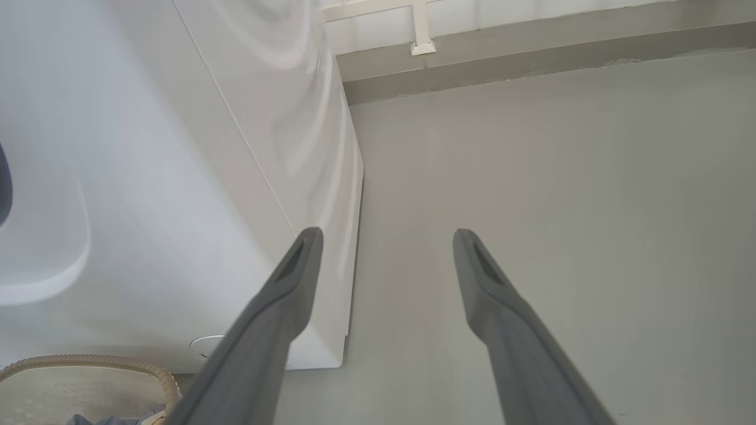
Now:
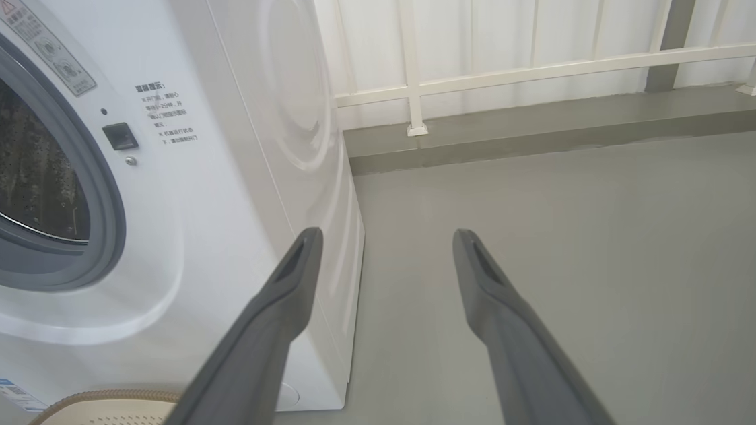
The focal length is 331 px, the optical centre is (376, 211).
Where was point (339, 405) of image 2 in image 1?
[336, 364]
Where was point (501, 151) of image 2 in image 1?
[521, 69]
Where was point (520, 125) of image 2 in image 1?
[543, 38]
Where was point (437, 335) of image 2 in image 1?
[450, 281]
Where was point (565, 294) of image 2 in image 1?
[604, 231]
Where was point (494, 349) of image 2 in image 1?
on the gripper
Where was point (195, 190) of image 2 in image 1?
[55, 63]
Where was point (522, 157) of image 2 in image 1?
[545, 76]
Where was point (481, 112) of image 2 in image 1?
[497, 26]
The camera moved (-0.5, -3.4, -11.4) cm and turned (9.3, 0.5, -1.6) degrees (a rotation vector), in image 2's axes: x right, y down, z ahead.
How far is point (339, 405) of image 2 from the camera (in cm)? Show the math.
Match in image 1: (336, 364)
Lens distortion: small
With the camera's turn undone = (336, 364) rotated by (-9.3, -0.5, 1.6) degrees = (324, 434)
Parallax in y = 434 - 405 = 29 px
Pixels from centre = 434 - 211 = 223 px
Depth = (focal length * move down - pixels from centre * move ahead) / parallax = (331 * (-3.4) - 223 * (-11.4)) / 29 = (-1125.4 - (-2542.2)) / 29 = 1416.8 / 29 = 48.9 cm
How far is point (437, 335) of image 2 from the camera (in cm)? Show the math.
Match in image 1: (450, 281)
Lens distortion: small
With the camera's turn undone = (450, 281) rotated by (-9.3, -0.5, 1.6) degrees = (448, 342)
Parallax in x = 448 - 437 = 11 px
Pixels from centre = 448 - 376 = 72 px
Depth = (focal length * move right - pixels from centre * move ahead) / parallax = (331 * (-0.5) - 72 * (-11.4)) / 11 = (-165.5 - (-820.8)) / 11 = 655.3 / 11 = 59.6 cm
